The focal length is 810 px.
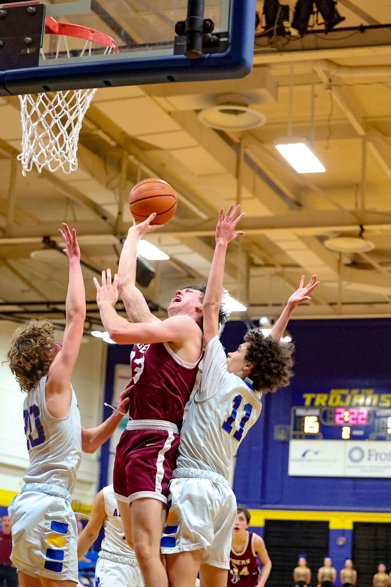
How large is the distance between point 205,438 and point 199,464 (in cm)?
14

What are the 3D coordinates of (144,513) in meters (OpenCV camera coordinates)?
(-0.24, 1.06, 3.87)

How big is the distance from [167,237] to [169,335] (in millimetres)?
10903

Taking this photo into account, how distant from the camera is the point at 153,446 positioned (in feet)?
13.2

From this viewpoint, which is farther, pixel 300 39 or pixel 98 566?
pixel 300 39

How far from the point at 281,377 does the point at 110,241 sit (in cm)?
855

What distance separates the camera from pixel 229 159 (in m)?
12.5

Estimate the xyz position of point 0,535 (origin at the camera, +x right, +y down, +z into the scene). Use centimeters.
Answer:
(-376, 465, 1553)

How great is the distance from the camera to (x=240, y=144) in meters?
12.5

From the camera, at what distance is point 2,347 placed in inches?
726

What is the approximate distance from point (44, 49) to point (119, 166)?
8.88 m

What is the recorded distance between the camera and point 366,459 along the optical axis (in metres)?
17.9

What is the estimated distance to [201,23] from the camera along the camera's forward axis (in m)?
3.93

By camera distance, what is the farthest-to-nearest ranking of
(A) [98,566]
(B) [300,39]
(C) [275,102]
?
(C) [275,102]
(B) [300,39]
(A) [98,566]

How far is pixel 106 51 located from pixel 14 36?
52 centimetres

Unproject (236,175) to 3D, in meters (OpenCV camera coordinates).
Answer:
(0.64, -1.84, 12.63)

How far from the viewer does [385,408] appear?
18.1 meters

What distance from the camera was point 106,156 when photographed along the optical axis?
42.5ft

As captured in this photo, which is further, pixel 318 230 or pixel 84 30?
pixel 318 230

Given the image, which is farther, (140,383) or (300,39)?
(300,39)

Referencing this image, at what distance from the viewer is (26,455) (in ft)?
61.5

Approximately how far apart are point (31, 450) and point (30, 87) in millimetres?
1997

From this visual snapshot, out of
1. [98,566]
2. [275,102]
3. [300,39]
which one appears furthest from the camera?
[275,102]
